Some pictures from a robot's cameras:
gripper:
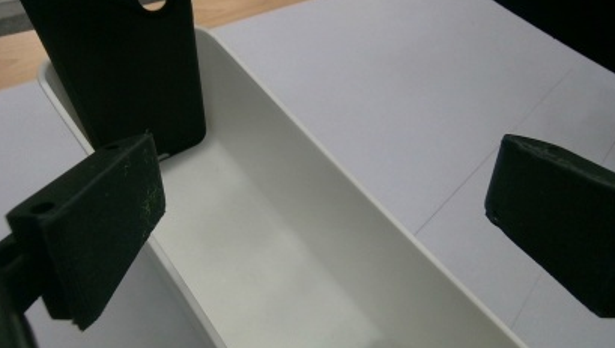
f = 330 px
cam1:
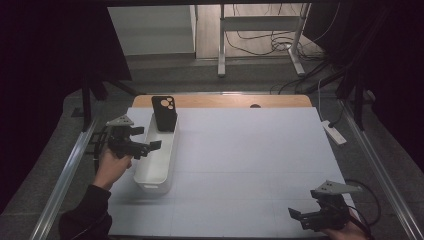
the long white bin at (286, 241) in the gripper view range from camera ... 23.6cm
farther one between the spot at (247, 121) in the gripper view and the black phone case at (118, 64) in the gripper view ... the spot at (247, 121) in the gripper view
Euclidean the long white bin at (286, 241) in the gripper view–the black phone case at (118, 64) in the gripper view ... 15.4cm
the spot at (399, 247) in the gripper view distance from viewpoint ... 15.9cm
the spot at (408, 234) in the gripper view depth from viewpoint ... 15.2cm
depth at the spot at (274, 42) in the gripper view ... 36.9cm
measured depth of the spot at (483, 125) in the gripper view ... 36.4cm
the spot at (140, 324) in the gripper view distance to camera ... 18.8cm
